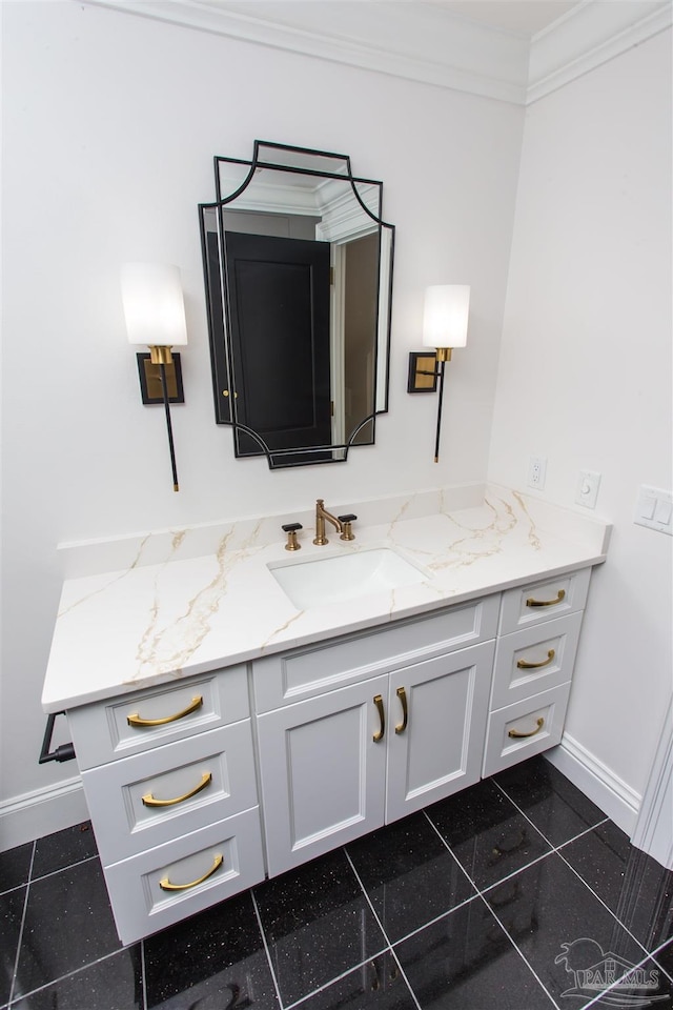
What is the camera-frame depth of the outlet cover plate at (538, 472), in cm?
168.7
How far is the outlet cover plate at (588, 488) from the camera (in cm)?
151.1
